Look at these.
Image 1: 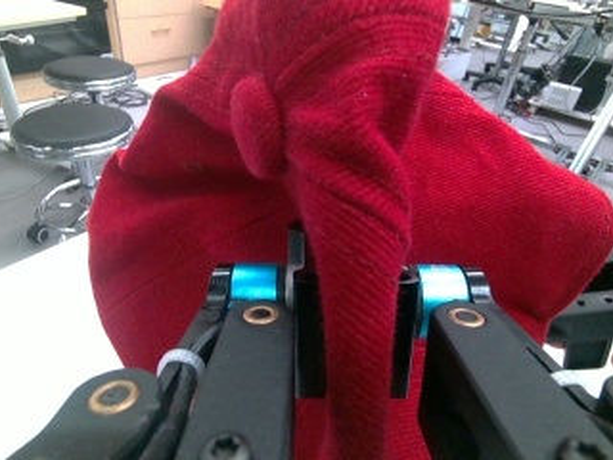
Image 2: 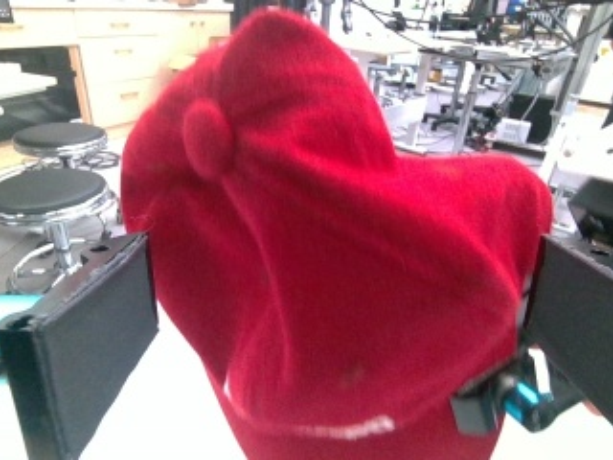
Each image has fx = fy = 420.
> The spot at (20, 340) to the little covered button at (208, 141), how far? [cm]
6.0 centimetres
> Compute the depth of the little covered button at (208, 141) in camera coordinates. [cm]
10.0 centimetres
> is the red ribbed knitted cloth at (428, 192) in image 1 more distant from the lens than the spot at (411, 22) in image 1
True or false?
true
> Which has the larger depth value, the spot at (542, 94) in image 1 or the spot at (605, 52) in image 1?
the spot at (542, 94) in image 1
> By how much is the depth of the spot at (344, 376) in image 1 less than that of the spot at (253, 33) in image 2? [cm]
2.4 centimetres
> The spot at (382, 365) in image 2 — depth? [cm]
10.5 centimetres
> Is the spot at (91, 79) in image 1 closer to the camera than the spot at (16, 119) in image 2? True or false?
true
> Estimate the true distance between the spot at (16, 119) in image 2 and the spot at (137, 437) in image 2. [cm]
260.1 centimetres
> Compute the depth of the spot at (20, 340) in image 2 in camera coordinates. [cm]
5.4 centimetres
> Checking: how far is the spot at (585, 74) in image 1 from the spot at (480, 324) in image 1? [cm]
326.8 centimetres
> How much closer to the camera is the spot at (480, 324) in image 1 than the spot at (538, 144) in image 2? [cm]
286.2 centimetres
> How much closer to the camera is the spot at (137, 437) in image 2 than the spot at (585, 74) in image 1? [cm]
233.6 centimetres
